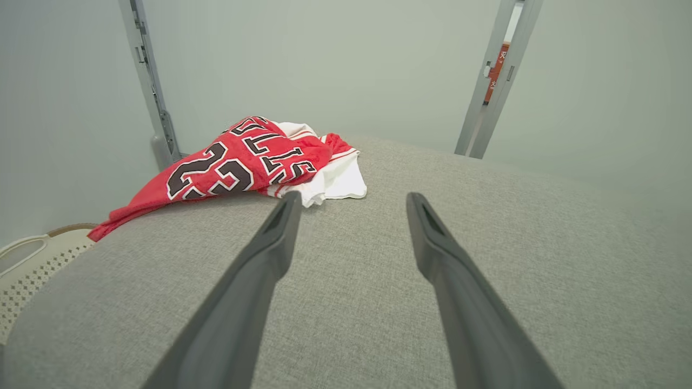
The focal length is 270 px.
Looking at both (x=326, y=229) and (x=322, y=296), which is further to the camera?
(x=326, y=229)

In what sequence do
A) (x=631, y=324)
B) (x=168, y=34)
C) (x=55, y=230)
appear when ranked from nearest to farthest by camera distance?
(x=631, y=324) < (x=55, y=230) < (x=168, y=34)

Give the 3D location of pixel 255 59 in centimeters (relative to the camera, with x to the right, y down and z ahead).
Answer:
(-27.2, -38.5, 79.0)

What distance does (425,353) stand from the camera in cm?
18.4

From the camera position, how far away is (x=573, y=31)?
1.827 ft

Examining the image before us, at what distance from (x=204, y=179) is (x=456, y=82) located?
64.1 cm

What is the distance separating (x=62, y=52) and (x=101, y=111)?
12.3cm

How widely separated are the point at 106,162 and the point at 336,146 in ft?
1.785

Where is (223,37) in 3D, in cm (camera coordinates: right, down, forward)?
(-36.9, -45.0, 78.2)

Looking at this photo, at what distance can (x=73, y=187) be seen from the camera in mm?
510

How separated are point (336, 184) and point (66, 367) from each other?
0.275 meters

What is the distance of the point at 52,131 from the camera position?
0.470 m

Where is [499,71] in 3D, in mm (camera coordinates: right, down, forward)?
(379, -284, 638)

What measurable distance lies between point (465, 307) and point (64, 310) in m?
0.282

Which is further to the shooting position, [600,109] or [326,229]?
[600,109]

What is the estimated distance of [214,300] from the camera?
6.1cm

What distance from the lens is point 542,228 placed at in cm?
29.4

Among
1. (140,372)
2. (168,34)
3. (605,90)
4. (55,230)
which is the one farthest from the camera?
(168,34)

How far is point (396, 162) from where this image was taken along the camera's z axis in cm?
41.1

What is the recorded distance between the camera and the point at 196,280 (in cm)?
21.8

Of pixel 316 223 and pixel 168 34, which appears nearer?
pixel 316 223

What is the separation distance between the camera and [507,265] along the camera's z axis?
246 mm

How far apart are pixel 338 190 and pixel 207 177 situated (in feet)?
0.483
